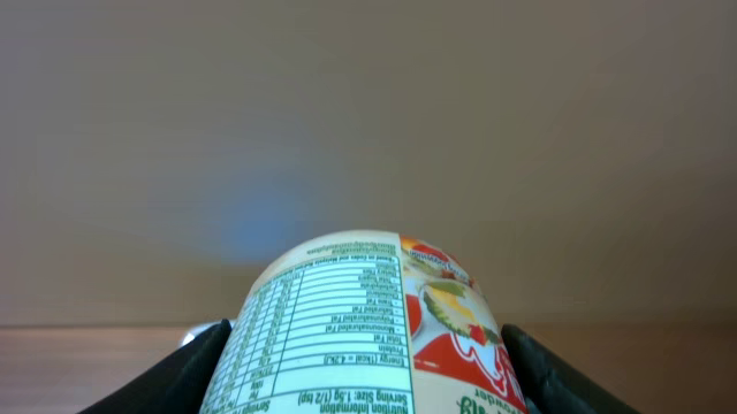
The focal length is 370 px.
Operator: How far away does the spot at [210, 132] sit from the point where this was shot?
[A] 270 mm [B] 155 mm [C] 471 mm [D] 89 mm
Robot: A
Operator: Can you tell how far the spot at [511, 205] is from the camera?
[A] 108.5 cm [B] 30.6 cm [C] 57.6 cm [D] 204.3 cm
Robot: B
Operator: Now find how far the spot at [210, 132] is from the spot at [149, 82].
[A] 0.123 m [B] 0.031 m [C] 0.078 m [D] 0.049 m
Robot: D
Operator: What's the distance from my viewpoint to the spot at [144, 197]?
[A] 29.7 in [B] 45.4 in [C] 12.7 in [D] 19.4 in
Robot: C
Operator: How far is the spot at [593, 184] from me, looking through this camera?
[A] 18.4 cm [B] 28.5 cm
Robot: B
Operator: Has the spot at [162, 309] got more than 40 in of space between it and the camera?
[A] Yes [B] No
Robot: B
